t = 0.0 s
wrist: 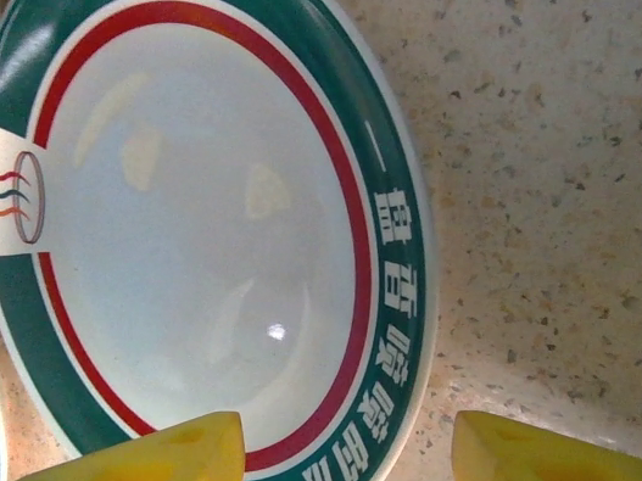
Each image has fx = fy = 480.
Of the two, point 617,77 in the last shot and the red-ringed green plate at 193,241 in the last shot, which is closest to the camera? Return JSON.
{"estimate": "point 617,77 in the last shot"}
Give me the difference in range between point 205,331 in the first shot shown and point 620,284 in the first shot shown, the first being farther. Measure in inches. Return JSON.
{"estimate_in": 2.5}
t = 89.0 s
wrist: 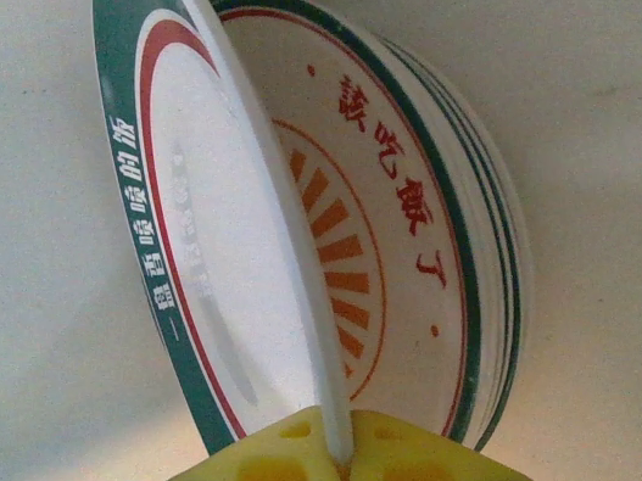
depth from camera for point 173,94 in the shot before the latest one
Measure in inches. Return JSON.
{"estimate_in": 5.8}
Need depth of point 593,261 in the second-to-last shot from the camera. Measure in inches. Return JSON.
{"estimate_in": 3.7}
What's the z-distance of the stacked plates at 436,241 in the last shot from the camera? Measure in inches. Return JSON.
{"estimate_in": 4.2}
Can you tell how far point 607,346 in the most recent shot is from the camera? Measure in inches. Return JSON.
{"estimate_in": 5.4}
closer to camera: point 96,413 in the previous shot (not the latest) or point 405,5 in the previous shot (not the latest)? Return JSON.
{"estimate": "point 405,5 in the previous shot (not the latest)"}
